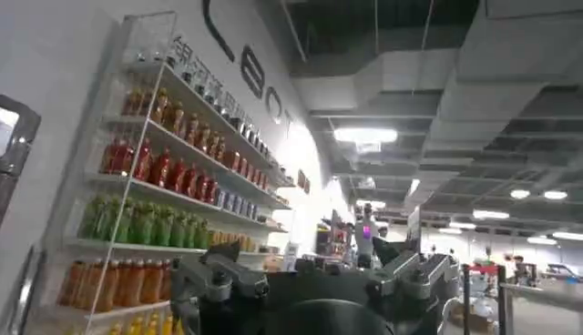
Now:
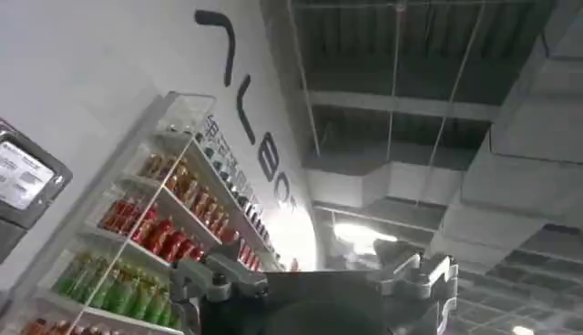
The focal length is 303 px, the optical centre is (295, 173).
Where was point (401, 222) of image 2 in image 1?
[398, 115]
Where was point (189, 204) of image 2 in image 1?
[182, 134]
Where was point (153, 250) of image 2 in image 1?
[159, 184]
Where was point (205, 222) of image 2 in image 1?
[202, 149]
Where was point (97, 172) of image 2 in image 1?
[79, 120]
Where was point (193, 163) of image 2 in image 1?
[173, 91]
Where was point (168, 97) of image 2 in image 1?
[125, 24]
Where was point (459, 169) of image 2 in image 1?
[453, 47]
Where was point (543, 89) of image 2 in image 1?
out of view
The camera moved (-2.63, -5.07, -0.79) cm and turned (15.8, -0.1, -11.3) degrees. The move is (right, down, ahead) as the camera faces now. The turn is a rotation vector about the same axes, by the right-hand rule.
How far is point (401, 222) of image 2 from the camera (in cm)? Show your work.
In image 1: (398, 115)
Lens distortion: small
With the camera's turn undone = (398, 115) rotated by (-15.8, 0.1, 11.3) degrees = (399, 220)
Shift in x = 399 − 401 = -2 px, too small to triangulate
Estimated depth ≈ 572.6 cm
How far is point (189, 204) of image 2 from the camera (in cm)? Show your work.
In image 1: (182, 134)
Lens distortion: small
With the camera's turn undone = (182, 134) rotated by (-15.8, 0.1, 11.3) degrees = (185, 196)
Shift in y = 196 − 204 = -8 px, too small to triangulate
Estimated depth ≈ 192.6 cm
